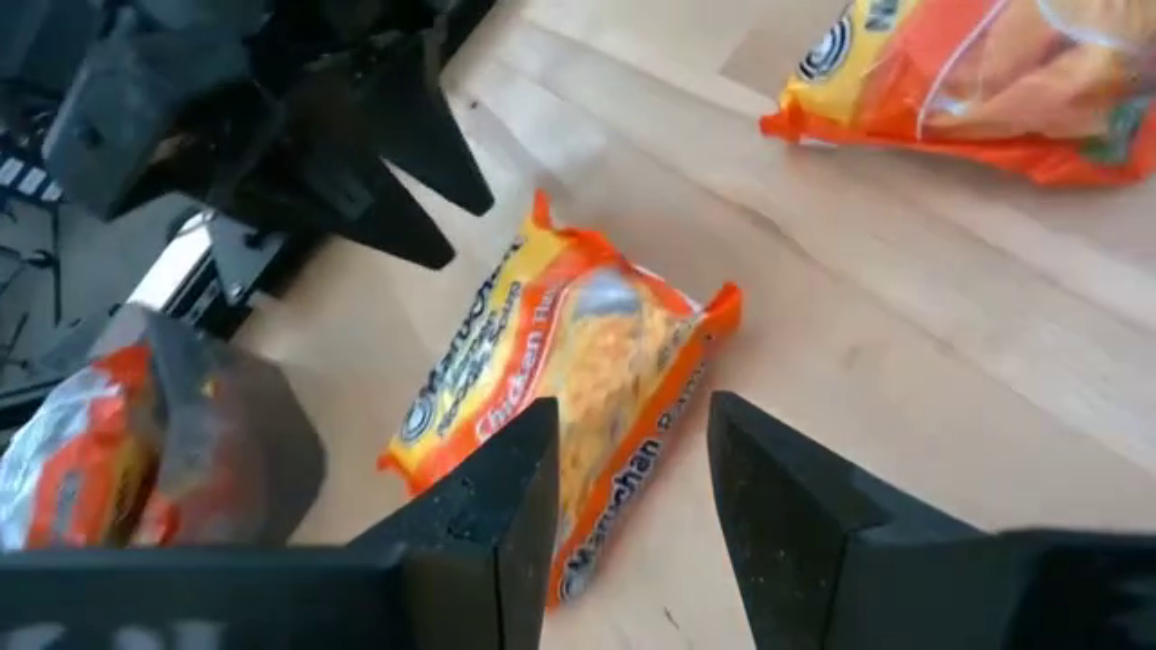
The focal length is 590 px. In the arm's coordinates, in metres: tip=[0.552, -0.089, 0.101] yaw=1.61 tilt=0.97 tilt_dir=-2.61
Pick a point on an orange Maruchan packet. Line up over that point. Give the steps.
Orange Maruchan packet: at (584, 333)
Spot straight below the gripper: (795, 505)
Gap right in the image ≈ -0.052 m
Gap up in the image ≈ 0.057 m
Image right, in the arm's axes = (cos(yaw), sin(yaw)) = (cos(1.61), sin(1.61)) = (-0.039, 0.999)
Image up, in the arm's axes = (-sin(yaw), cos(yaw)) = (-0.999, -0.039)
Move = gap right * image right + gap up * image up = -0.052 * (-0.039, 0.999) + 0.057 * (-0.999, -0.039) = (-0.055, -0.054) m
New position = tip + move = (0.552, -0.089) + (-0.055, -0.054) = (0.497, -0.143) m
Length of the move = sqrt((-0.055)^2 + (-0.054)^2) = 0.077 m
Already lined up (within 0.02 m)? 0.077 >= 0.02, so no
